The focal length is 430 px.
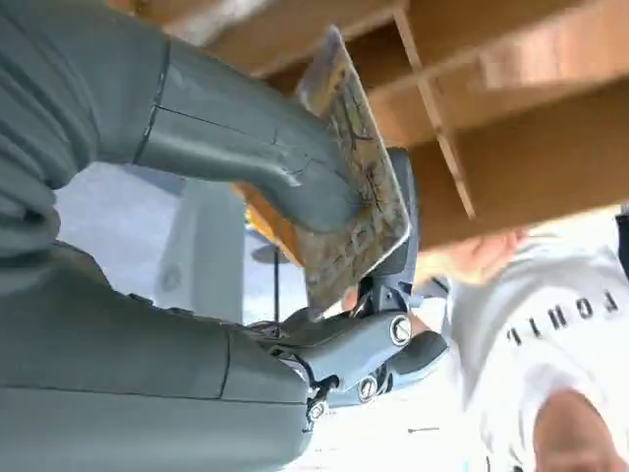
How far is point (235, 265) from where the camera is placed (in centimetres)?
145.5

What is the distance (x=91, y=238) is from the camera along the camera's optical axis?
7.227 ft

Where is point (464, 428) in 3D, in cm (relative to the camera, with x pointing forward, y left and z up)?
(70.9, -25.9, -33.3)

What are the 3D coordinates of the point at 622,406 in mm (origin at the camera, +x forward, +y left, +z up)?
(613, -479, -266)

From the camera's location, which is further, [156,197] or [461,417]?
[156,197]

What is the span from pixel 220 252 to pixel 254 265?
1.212m

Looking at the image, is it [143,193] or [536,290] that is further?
[143,193]

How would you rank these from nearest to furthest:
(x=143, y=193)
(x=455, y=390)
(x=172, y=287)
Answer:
(x=455, y=390), (x=172, y=287), (x=143, y=193)

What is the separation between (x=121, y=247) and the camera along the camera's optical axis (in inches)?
91.60

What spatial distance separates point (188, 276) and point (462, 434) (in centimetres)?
88.8

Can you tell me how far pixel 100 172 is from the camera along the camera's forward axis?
1696 mm

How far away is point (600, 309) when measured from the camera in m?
0.682

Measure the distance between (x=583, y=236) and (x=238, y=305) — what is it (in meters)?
1.021

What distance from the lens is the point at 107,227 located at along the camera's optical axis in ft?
6.939

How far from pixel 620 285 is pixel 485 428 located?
1.148 feet

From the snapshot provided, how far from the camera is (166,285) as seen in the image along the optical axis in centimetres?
135.7

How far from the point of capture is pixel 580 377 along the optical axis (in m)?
0.645
